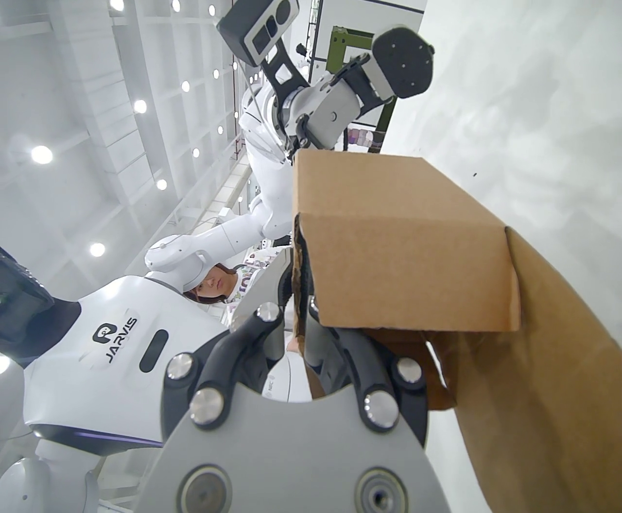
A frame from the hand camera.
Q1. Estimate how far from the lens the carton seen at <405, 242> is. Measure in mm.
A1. 79 mm

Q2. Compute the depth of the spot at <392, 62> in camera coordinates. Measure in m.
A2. 0.179 m

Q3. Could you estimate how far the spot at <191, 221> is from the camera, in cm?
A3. 541.2 cm

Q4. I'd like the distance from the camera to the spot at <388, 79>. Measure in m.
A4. 0.192 m

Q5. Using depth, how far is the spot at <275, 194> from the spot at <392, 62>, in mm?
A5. 346 mm

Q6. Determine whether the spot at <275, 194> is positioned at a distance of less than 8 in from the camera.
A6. no

